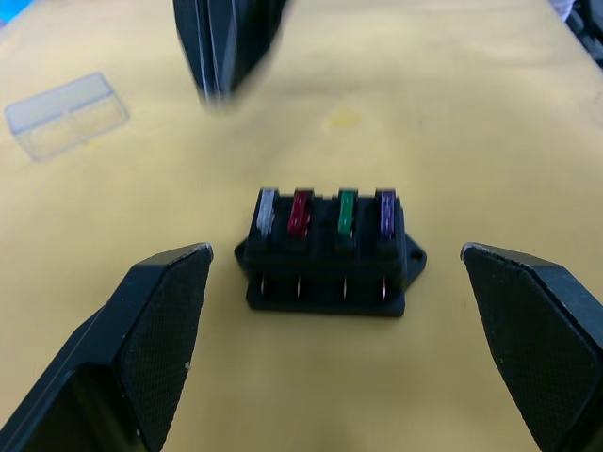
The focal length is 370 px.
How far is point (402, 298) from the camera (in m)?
0.143
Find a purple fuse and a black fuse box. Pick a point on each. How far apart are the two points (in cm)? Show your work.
Purple fuse: pixel (388, 195), depth ≈ 14.1 cm
Black fuse box: pixel (313, 267), depth ≈ 13.9 cm
Gap in the image plane ≈ 3.9 cm
Depth gap = 14.1 − 13.9 = 0.2 cm
Total distance = √(gap in the image plane² + depth gap²) = √(3.9² + 0.2²) = 3.9 cm
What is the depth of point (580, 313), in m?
0.063
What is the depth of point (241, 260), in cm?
16.0
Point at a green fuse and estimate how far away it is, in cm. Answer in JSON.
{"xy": [346, 212], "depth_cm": 13.7}
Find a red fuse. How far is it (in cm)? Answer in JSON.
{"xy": [300, 211], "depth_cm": 14.1}
